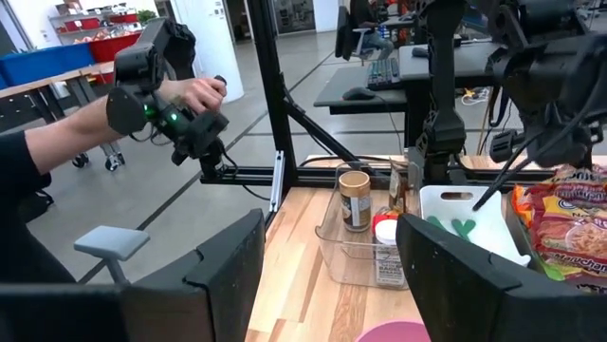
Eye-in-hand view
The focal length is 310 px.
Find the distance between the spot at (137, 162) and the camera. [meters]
3.357 meters

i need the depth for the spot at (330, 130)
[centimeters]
331.0 centimeters

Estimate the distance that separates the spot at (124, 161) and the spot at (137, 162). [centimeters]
20.5 centimeters

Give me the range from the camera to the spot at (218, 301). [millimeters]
64 millimeters

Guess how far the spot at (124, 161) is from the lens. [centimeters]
343.3 centimeters

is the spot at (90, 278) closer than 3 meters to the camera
yes

